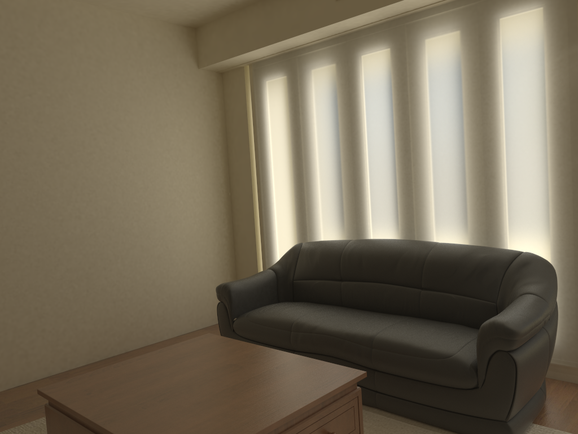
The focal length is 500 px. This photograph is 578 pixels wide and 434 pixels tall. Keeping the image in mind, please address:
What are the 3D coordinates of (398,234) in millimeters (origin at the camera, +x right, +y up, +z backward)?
(866, -141, -3970)

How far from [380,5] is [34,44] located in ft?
8.71

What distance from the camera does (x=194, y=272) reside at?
196 inches

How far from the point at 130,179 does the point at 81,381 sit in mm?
2338

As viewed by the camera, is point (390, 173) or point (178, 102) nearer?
point (390, 173)

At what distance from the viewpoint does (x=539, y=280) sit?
9.69 ft

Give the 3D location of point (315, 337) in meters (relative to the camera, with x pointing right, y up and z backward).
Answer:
(0.17, -0.78, -3.26)

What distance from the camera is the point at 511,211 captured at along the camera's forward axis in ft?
11.0

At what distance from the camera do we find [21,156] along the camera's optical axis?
12.5 ft

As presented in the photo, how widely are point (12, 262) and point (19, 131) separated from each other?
39.0 inches

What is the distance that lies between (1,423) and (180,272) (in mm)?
2019

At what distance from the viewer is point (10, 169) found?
3.75 metres

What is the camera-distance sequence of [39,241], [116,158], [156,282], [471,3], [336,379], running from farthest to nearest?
[156,282], [116,158], [39,241], [471,3], [336,379]

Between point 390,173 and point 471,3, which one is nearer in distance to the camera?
point 471,3

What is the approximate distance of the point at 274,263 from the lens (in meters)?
4.95

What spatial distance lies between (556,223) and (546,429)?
4.10 feet

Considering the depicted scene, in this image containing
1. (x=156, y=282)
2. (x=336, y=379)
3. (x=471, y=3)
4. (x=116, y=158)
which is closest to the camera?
(x=336, y=379)

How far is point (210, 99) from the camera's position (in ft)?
16.9

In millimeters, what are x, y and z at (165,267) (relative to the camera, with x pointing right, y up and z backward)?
(-1168, -478, -4741)

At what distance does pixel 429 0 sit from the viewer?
137 inches

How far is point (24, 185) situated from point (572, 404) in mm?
4012

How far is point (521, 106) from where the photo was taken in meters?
3.26
